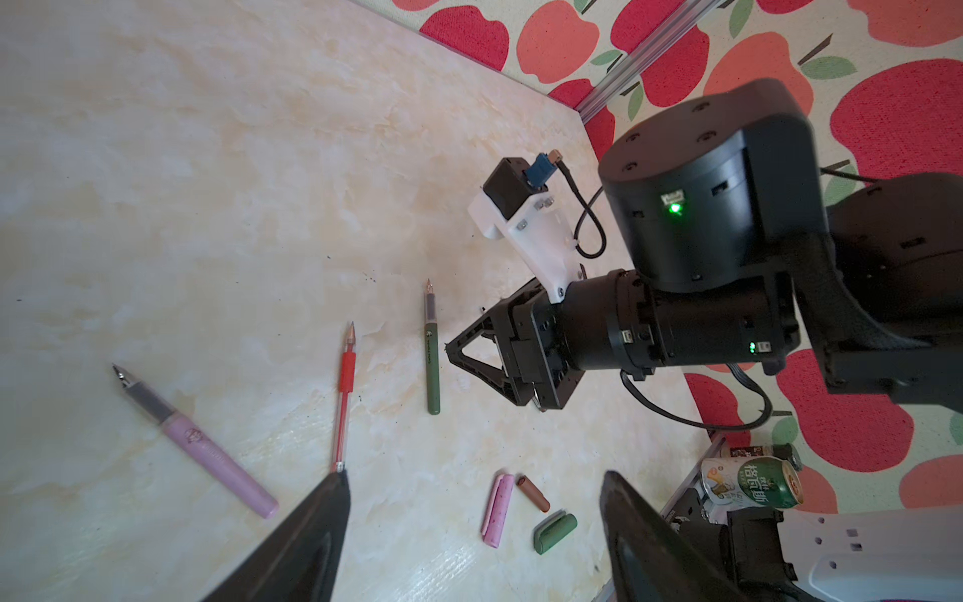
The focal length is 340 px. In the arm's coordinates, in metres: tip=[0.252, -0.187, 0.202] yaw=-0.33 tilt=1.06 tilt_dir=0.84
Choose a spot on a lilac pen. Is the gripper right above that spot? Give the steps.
Lilac pen: pixel (203, 448)
Going straight down, the gripper lands at: (310, 484)
Error right in the image ≈ -0.066 m
Error up in the image ≈ 0.019 m
Image right, in the arm's axes = (cos(yaw), sin(yaw)) = (cos(-0.33), sin(-0.33)) = (0.946, -0.324)
Image up, in the arm's axes = (-sin(yaw), cos(yaw)) = (0.324, 0.946)
Move = error right × image right + error up × image up = -0.066 × (0.946, -0.324) + 0.019 × (0.324, 0.946) = (-0.056, 0.039) m
New position = tip + move = (0.252, -0.187) + (-0.056, 0.039) = (0.196, -0.148) m
Length of the move = √((-0.056)² + 0.039²) = 0.068 m
Lined up (within 0.02 m)? 0.068 ≥ 0.02, so no
